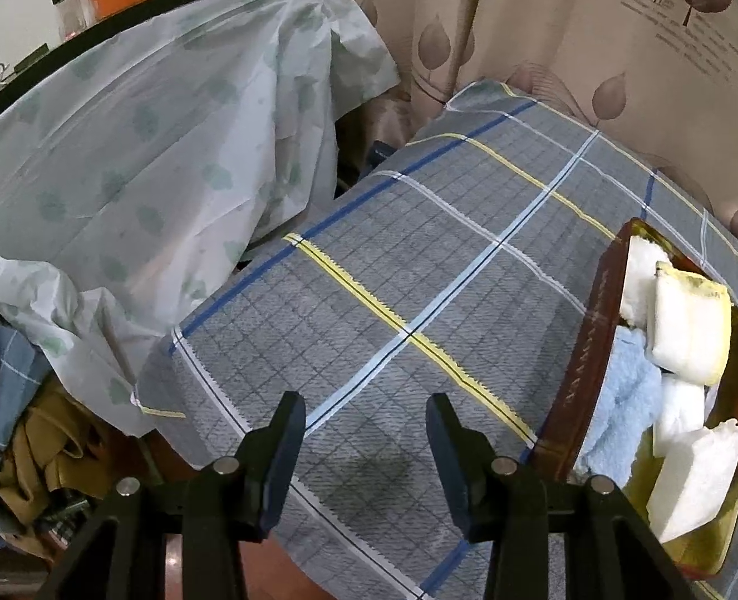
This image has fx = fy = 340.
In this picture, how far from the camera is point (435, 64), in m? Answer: 0.413 meters
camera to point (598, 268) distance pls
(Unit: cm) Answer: 23.8 centimeters
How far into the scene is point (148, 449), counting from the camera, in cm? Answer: 54.7 centimeters
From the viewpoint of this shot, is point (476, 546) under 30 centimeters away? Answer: Yes
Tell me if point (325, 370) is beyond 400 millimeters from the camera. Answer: No
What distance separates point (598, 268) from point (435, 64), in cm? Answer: 37.8 centimeters
